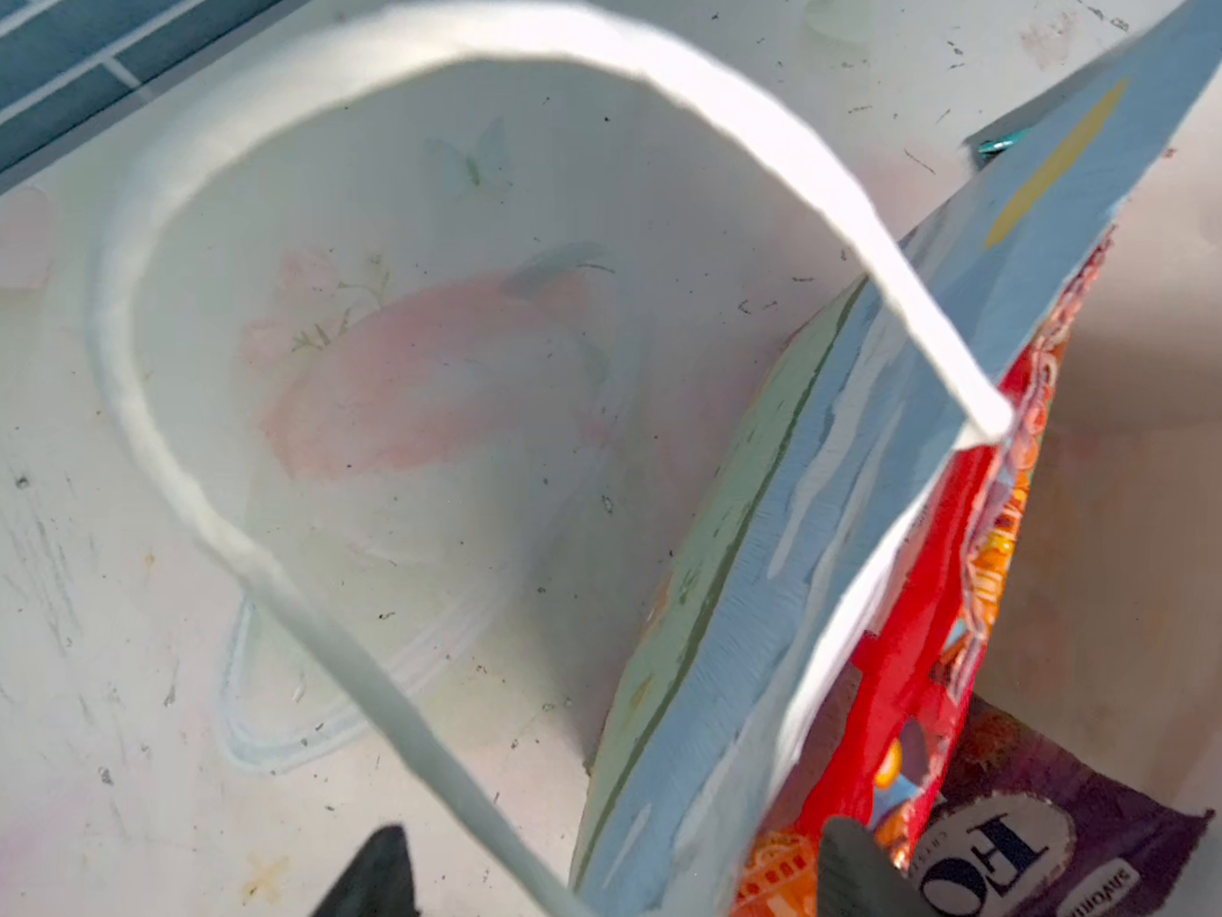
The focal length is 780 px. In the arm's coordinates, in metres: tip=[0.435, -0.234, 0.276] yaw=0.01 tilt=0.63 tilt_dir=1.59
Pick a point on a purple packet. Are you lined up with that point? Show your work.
Purple packet: pixel (1048, 852)
Going straight down, the gripper lands at: (619, 611)
Offset right in the picture ~ 0.119 m
Offset up in the picture ~ -0.048 m
Picture right, in the arm's axes = (cos(yaw), sin(yaw)) = (cos(0.01), sin(0.01)) = (1.000, 0.010)
Picture up, in the arm's axes = (-sin(yaw), cos(yaw)) = (-0.010, 1.000)
Move = offset right * picture right + offset up * picture up = 0.119 * (1.000, 0.010) + (-0.048) * (-0.010, 1.000) = (0.119, -0.047) m
New position = tip + move = (0.435, -0.234) + (0.119, -0.047) = (0.554, -0.281) m
Distance to move = sqrt(0.119**2 + (-0.047)**2) = 0.128 m
Lined up (within 0.02 m)? 0.128 >= 0.02, so no
